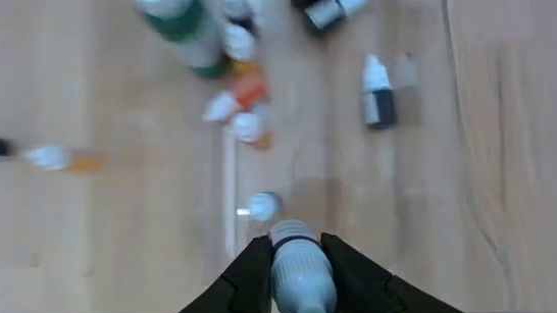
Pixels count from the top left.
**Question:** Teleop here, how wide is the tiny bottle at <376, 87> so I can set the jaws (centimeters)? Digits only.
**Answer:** 1.8

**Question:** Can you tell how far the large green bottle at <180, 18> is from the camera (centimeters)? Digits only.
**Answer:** 17.2

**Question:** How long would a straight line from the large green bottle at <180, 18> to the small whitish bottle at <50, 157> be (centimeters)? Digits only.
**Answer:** 14.2

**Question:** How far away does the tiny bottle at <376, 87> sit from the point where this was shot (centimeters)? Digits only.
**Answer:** 22.2

